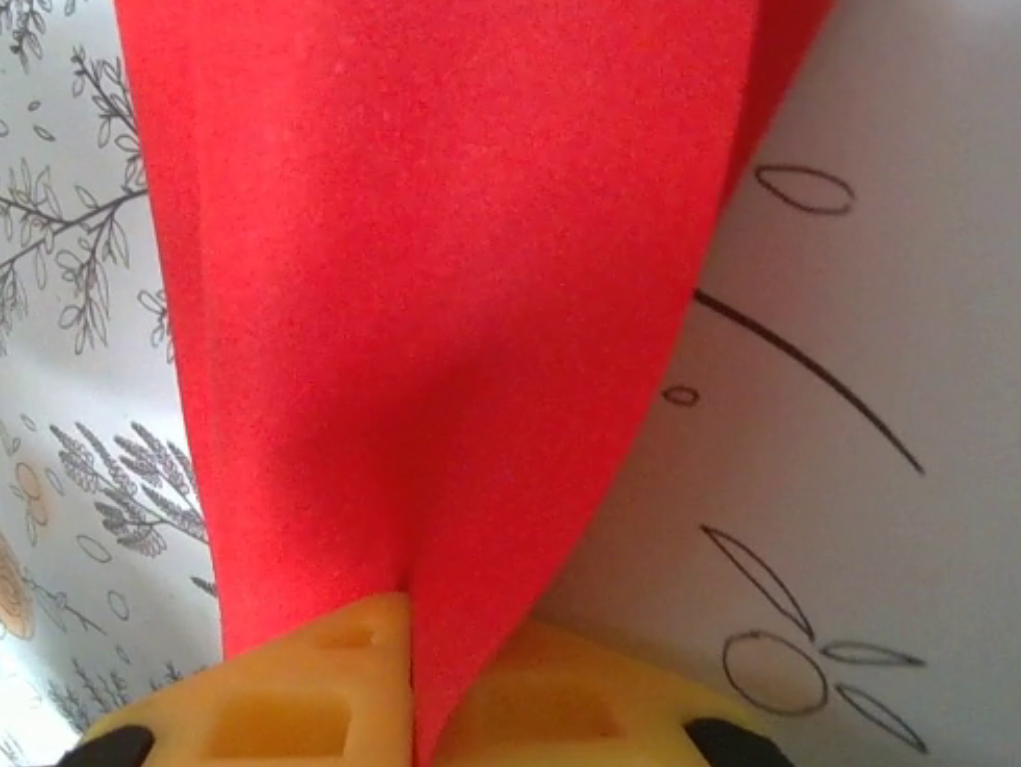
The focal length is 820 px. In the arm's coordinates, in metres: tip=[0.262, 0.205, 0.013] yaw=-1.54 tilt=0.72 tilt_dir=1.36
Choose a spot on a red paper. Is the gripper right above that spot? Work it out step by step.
Red paper: pixel (438, 55)
Where the gripper would land: (433, 617)
Error right in the picture ≈ 0.010 m
Error up in the picture ≈ 0.063 m
Picture right, in the arm's axes = (cos(yaw), sin(yaw)) = (cos(-1.54), sin(-1.54)) = (0.031, -1.000)
Picture up, in the arm's axes = (-sin(yaw), cos(yaw)) = (1.000, 0.031)
Move = error right · picture right + error up · picture up = 0.010 · (0.031, -1.000) + 0.063 · (1.000, 0.031) = (0.063, -0.008) m
Goal = tip + move = (0.262, 0.205) + (0.063, -0.008) = (0.325, 0.197) m
Distance to move = √(0.063² + (-0.008)²) = 0.064 m
Lined up (within 0.02 m)? 0.064 ≥ 0.02, so no
